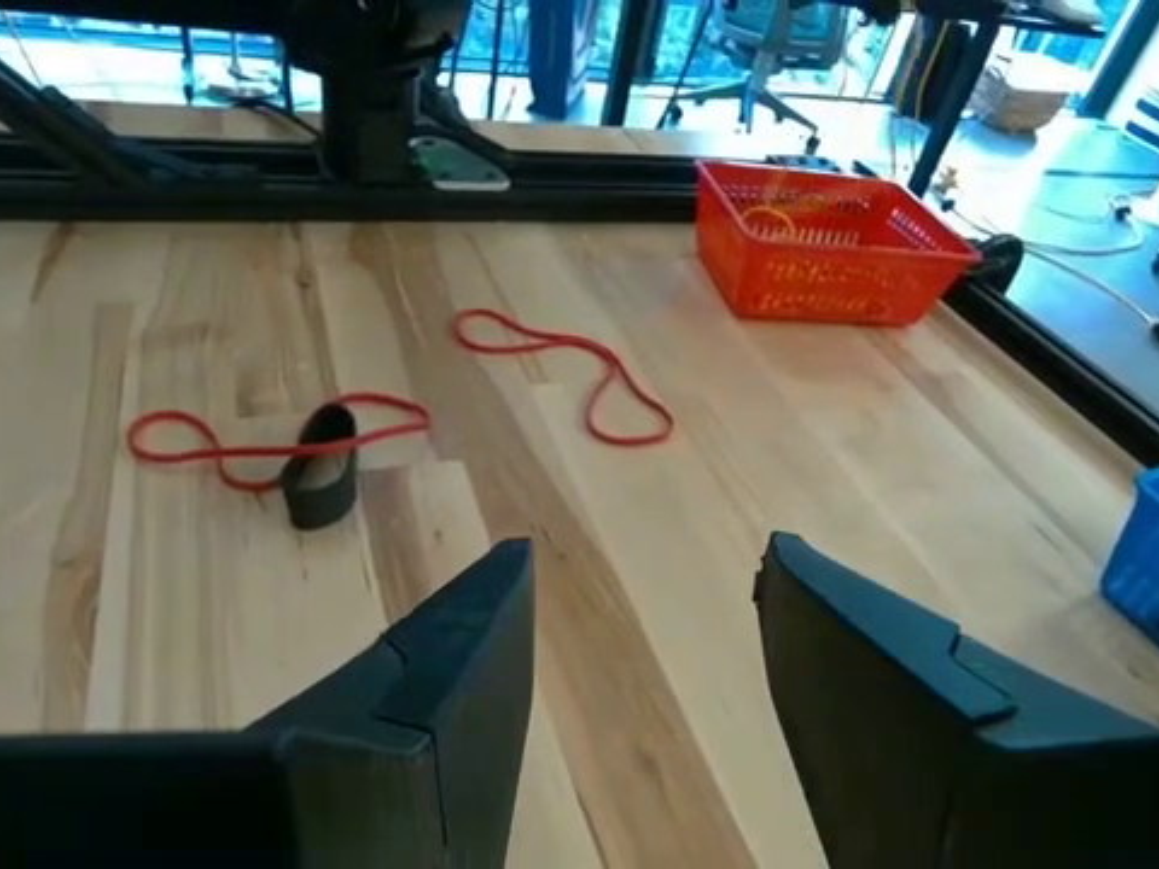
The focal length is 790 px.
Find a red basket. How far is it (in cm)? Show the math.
Pixel: (778, 257)
Edges: (699, 238), (977, 253)
Size in pixels = sqrt((977 - 699)^2 + (253 - 238)^2) = 278 px
Real size: about 16.4 cm
Depth = focal length * real size / size in pixels = 790 * 16.4 / 278 = 46.6 cm
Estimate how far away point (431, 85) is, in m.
0.537
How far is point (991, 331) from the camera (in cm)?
50.7
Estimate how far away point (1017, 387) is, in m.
0.462
